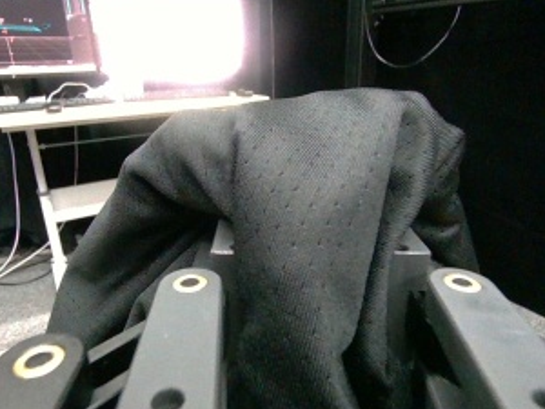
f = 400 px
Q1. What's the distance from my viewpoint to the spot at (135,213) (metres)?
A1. About 0.095 metres

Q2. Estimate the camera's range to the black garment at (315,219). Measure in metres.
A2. About 0.073 metres

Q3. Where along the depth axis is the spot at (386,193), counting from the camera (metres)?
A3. About 0.084 metres

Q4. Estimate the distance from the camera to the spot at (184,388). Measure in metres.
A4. About 0.049 metres

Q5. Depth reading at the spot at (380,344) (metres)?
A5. About 0.075 metres

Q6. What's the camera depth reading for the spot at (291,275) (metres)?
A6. About 0.070 metres

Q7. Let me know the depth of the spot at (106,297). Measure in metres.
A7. About 0.102 metres

